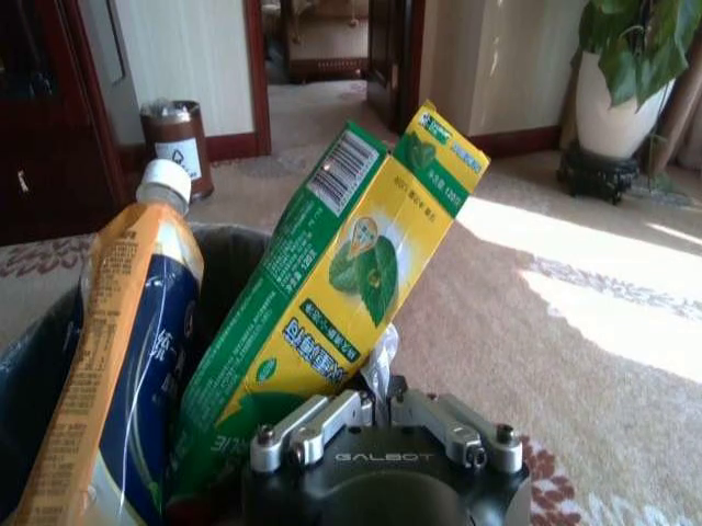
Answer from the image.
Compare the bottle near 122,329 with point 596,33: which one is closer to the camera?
bottle near 122,329
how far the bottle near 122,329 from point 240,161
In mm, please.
1710
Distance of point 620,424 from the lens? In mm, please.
701
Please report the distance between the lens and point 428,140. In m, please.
0.176
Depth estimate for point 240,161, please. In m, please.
1.759
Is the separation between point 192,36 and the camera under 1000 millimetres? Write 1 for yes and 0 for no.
0
